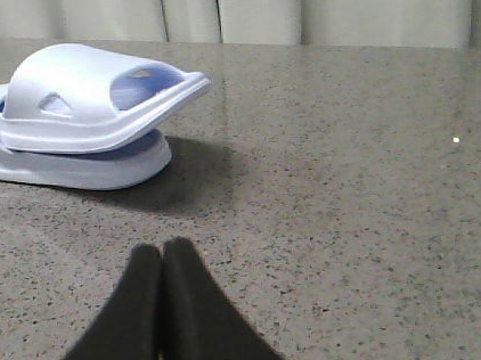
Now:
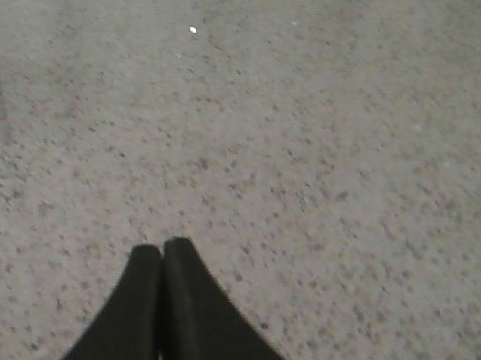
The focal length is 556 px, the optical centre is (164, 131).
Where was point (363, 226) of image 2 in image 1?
out of view
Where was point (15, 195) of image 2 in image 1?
[289, 290]
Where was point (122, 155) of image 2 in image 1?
[390, 269]
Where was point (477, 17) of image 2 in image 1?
out of view
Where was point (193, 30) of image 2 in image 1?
[456, 140]
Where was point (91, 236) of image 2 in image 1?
[368, 352]
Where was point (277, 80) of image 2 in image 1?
out of view
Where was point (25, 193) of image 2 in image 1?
[298, 290]
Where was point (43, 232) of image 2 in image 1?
[320, 335]
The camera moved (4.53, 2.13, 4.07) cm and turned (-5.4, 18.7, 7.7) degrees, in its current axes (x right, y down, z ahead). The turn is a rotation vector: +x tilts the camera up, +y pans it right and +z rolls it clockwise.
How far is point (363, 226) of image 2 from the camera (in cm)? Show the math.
Same point in image 1: out of view, so can't triangulate
Depth by eye ≈ 22.6 cm
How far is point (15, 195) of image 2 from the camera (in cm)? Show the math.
Same point in image 1: (289, 290)
Lens distortion: small
With the camera's turn undone = (289, 290) rotated by (5.4, -18.7, -7.7) degrees = (121, 226)
Shift in x = 121 - 15 = 106 px
Pixels from centre = 121 - 164 = -43 px
Depth = (focal length · move right - pixels from centre · move ahead) / shift = (556 · 4.53 - (-43) · 4.07) / 106 = (2518.68 - (-175.01)) / 106 = 2693.69 / 106 = 25.4 cm
